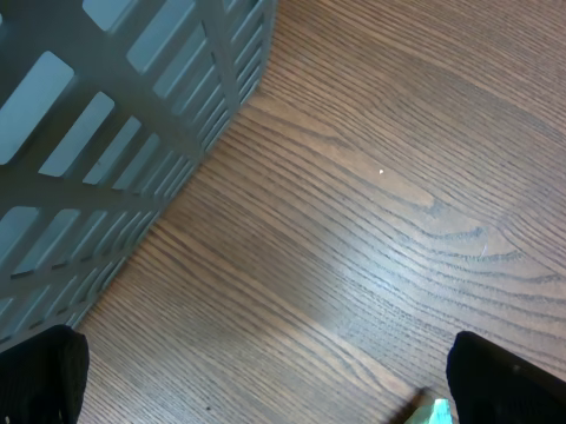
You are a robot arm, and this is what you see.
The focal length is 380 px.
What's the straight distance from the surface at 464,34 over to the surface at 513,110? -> 6.7 cm
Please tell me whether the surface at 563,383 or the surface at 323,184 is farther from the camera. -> the surface at 323,184
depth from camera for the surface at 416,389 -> 27.6 cm
